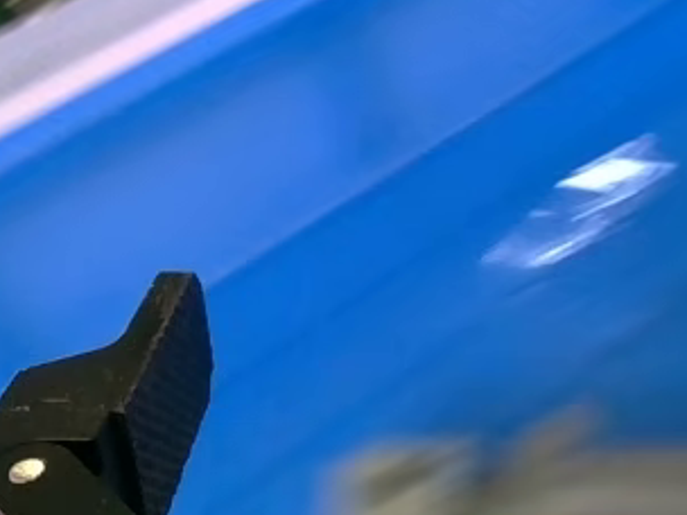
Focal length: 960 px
Tell me if the point at x=48, y=502 is beyond 0.2 m from the camera. (Y/N)
=> N
What's the camera depth reading for the point at x=649, y=285 (m)? Digits only.
=> 0.293
Let me know the depth of the point at x=566, y=251. In m, please. Digits only.
=> 0.308
camera to the point at x=50, y=412 longer than camera to the point at x=613, y=303? (Y/N)
=> N
Estimate how far the point at x=661, y=240 lies from the point at x=48, y=502 in the physical scene. In m, please. Digits only.
=> 0.237
